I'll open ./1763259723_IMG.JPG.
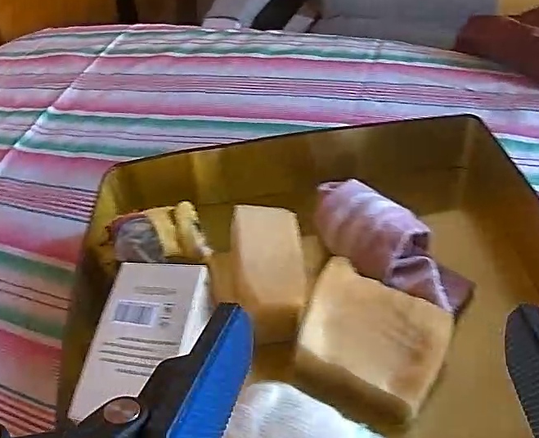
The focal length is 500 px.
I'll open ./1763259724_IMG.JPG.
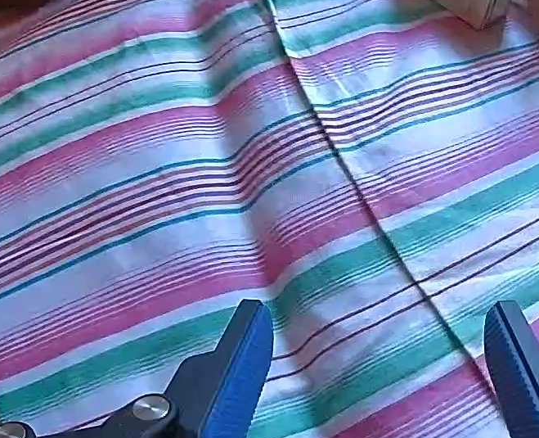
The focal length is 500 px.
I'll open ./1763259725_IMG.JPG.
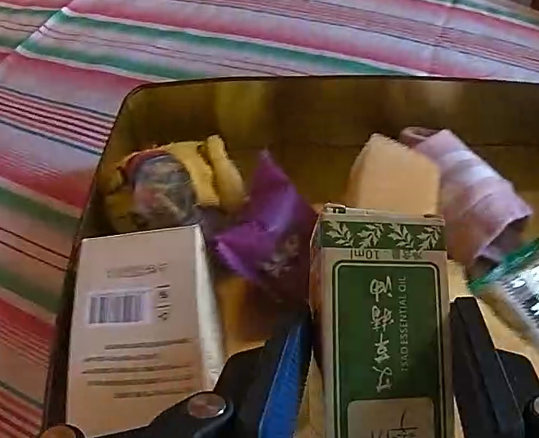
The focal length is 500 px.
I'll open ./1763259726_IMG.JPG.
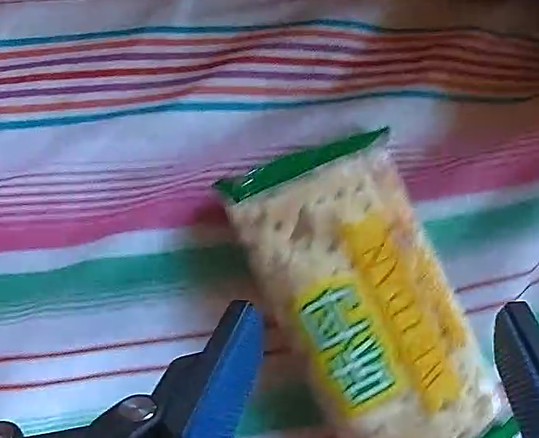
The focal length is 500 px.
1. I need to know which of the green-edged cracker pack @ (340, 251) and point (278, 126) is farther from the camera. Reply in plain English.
When the green-edged cracker pack @ (340, 251) and point (278, 126) are compared by camera distance, the farther is point (278, 126).
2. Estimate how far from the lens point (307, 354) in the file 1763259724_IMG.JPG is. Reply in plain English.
Seen from the camera, point (307, 354) in the file 1763259724_IMG.JPG lies at a depth of 18.9cm.
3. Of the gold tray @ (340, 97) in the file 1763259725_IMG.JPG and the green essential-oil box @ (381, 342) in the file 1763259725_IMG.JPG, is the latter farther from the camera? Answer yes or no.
No
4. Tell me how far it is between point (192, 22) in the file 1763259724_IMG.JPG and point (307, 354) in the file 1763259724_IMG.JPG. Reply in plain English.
The estimated distance from point (307, 354) in the file 1763259724_IMG.JPG to point (192, 22) in the file 1763259724_IMG.JPG is 22.6cm.
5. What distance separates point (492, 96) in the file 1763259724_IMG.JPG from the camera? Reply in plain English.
Seen from the camera, point (492, 96) in the file 1763259724_IMG.JPG lies at a depth of 24.1cm.
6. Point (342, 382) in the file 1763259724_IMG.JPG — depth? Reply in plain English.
Point (342, 382) in the file 1763259724_IMG.JPG lies at roughly 17.9cm from the camera.
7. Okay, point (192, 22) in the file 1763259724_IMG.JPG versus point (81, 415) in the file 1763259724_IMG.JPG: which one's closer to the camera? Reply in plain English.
In the comparison between point (192, 22) in the file 1763259724_IMG.JPG and point (81, 415) in the file 1763259724_IMG.JPG, the closer to the camera is point (81, 415) in the file 1763259724_IMG.JPG.
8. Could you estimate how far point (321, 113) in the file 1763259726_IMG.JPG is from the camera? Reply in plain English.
The range from the camera to point (321, 113) in the file 1763259726_IMG.JPG is 15.8cm.
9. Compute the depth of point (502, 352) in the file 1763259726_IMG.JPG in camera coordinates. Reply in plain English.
The distance between the camera and point (502, 352) in the file 1763259726_IMG.JPG comes out to 10.1cm.
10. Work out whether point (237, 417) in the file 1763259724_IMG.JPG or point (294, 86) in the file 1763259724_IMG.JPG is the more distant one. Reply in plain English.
When point (237, 417) in the file 1763259724_IMG.JPG and point (294, 86) in the file 1763259724_IMG.JPG are compared by camera distance, the farther is point (294, 86) in the file 1763259724_IMG.JPG.
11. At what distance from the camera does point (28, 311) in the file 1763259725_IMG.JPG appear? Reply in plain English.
The picture puts point (28, 311) in the file 1763259725_IMG.JPG at a depth of 23.4cm.
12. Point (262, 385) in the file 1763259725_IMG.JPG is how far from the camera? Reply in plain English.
The range from the camera to point (262, 385) in the file 1763259725_IMG.JPG is 9.0cm.
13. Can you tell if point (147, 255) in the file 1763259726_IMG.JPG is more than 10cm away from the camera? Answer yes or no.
Yes
